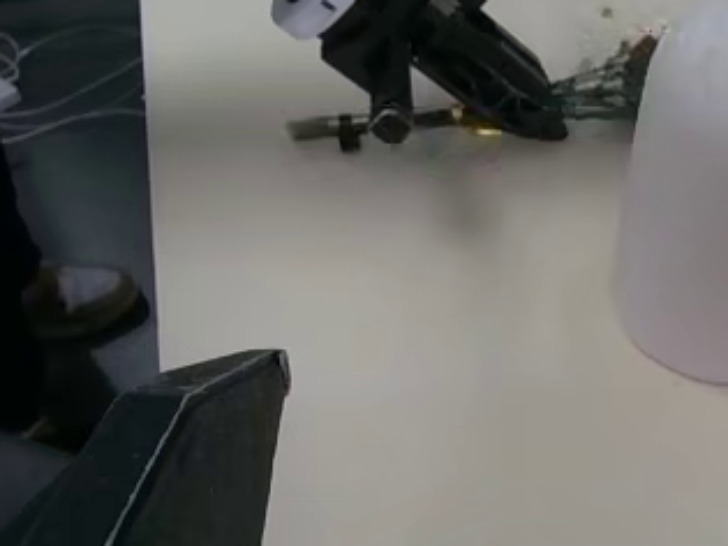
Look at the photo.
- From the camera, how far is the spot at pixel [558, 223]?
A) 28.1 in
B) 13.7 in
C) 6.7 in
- B)
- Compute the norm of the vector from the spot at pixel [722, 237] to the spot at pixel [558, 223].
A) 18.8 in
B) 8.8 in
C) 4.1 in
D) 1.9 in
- C)
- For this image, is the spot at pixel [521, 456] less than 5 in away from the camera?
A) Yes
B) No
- B)
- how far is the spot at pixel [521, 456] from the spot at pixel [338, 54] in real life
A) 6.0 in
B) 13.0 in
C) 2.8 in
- A)
